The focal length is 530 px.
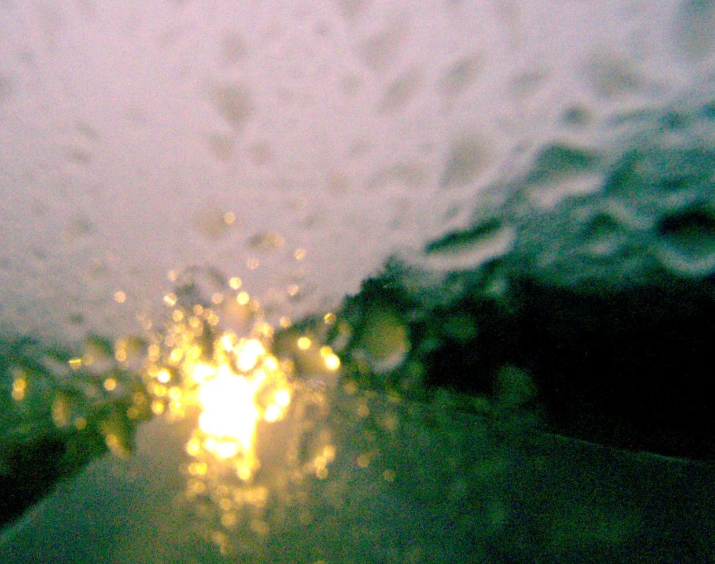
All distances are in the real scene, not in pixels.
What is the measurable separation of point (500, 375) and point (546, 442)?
1144 centimetres

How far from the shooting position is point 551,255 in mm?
19539

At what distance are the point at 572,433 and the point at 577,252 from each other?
9.94m

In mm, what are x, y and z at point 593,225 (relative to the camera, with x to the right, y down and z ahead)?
(6627, -1459, 18108)

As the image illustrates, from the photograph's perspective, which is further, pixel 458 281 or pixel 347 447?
pixel 458 281

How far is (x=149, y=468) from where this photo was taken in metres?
7.38

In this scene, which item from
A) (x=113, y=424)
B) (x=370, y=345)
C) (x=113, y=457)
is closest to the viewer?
(x=113, y=457)

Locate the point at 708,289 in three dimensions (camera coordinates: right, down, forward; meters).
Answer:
(7.67, 0.37, 14.35)

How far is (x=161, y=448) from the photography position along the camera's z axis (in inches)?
354

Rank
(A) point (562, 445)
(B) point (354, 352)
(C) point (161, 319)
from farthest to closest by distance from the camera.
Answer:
(C) point (161, 319)
(B) point (354, 352)
(A) point (562, 445)

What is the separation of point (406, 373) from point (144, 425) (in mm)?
19335

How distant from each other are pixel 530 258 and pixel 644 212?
5125 mm

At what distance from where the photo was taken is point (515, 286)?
68.6 ft

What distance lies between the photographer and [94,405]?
28182mm

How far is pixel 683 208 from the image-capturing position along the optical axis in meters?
17.6

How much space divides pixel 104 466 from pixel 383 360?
93.0 feet

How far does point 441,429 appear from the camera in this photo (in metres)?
11.6

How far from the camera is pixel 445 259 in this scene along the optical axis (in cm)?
3676

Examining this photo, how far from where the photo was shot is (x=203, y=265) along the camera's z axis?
6448cm

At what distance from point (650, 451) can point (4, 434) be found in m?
19.9

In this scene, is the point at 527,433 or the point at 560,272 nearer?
the point at 527,433

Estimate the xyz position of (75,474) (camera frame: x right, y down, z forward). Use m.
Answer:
(-4.20, 2.86, 6.88)

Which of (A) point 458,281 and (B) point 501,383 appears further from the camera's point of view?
(A) point 458,281
